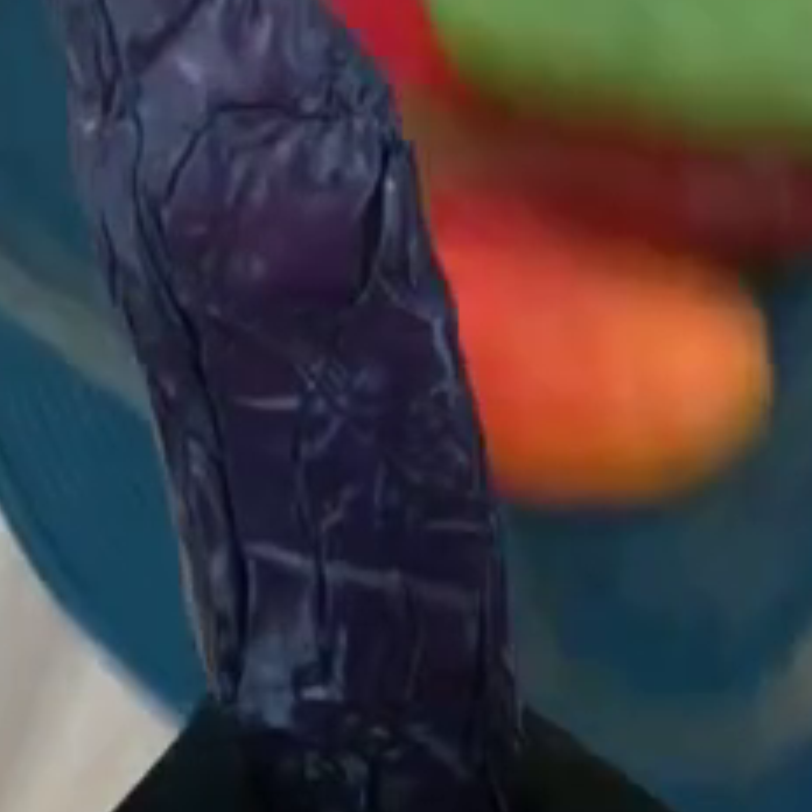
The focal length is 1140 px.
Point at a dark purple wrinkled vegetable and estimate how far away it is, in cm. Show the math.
Position in the image: (239, 145)
Edge pixels: (188, 556), (485, 489)
Span in the image = sqrt((485 - 188)^2 + (556 - 489)^2) = 304 px
True span ≈ 2.3 cm
Distance = focal length * true span / span in the image = 1140 * 2.3 / 304 = 8.6 cm
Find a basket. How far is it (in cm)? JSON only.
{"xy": [806, 638], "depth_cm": 29.4}
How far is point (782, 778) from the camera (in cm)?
29.3
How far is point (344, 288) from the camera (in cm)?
8.2
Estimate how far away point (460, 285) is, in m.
0.257
